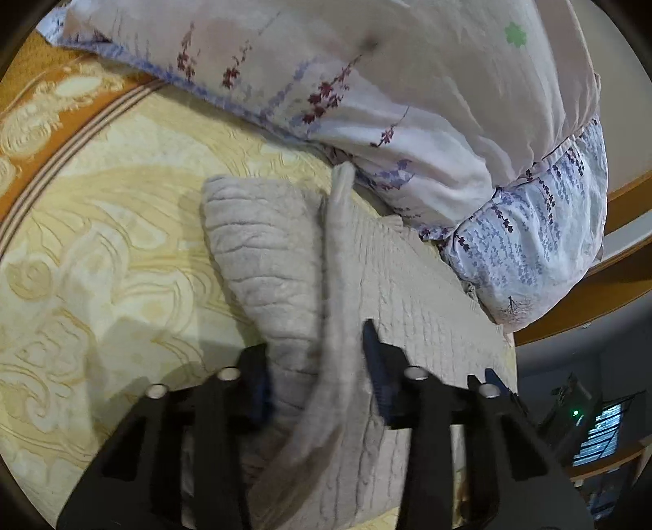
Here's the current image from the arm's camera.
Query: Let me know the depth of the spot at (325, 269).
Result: 0.125 m.
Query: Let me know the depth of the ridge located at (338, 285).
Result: 0.119 m.
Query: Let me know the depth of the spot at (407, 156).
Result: 0.178 m.
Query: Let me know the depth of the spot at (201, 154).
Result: 0.130 m.
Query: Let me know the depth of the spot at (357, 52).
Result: 0.110 m.
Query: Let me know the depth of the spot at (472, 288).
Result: 0.306 m.
